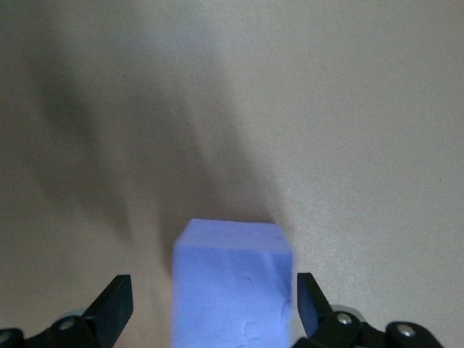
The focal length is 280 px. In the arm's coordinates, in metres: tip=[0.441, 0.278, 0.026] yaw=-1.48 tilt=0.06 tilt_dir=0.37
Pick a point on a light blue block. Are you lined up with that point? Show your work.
Light blue block: at (233, 266)
Spot straight below the gripper: (215, 277)
Gap right in the image ≈ 0.012 m
Gap up in the image ≈ 0.017 m
Image right, in the arm's axes = (cos(yaw), sin(yaw)) = (cos(-1.48), sin(-1.48)) = (0.091, -0.996)
Image up, in the arm's axes = (-sin(yaw), cos(yaw)) = (0.996, 0.091)
Move = gap right × image right + gap up × image up = 0.012 × (0.091, -0.996) + 0.017 × (0.996, 0.091) = (0.018, -0.010) m
New position = tip + move = (0.441, 0.278) + (0.018, -0.010) = (0.459, 0.268) m
Length of the move = √(0.018² + (-0.010)²) = 0.021 m
Lined up (within 0.02 m)? 0.021 ≥ 0.02, so no
